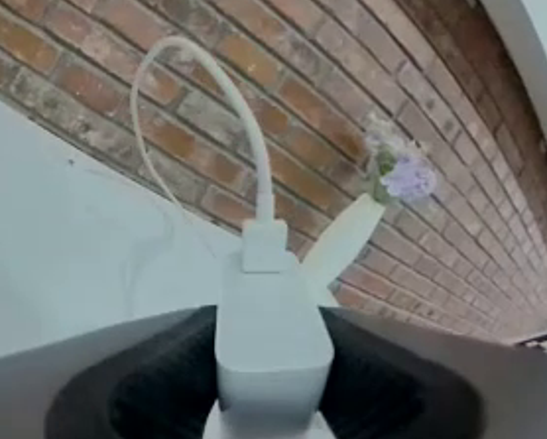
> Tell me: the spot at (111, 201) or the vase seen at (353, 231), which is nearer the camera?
The spot at (111, 201)
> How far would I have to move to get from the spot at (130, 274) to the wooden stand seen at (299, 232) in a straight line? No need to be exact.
Not in frame
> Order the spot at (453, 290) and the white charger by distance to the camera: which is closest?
The white charger
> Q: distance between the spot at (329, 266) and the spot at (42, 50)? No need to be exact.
61 cm
